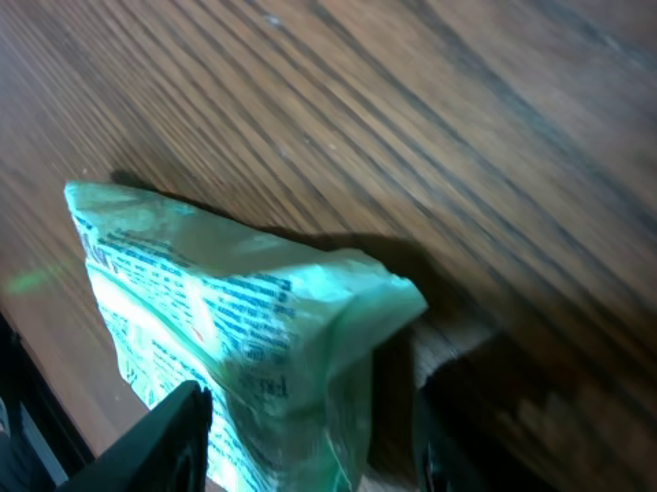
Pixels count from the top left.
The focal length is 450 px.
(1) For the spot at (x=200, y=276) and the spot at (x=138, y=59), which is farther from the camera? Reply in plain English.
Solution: The spot at (x=138, y=59) is further.
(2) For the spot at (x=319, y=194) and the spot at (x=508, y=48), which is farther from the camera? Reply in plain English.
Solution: The spot at (x=319, y=194) is further.
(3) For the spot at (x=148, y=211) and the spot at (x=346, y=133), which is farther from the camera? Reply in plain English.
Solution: The spot at (x=148, y=211) is further.
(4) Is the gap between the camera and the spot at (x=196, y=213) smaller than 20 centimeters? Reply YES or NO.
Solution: YES
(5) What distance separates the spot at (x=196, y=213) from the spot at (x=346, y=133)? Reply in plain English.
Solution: Looks like 5.5 centimeters.
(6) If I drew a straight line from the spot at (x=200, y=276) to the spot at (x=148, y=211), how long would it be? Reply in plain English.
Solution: Straight line: 4.0 centimeters.
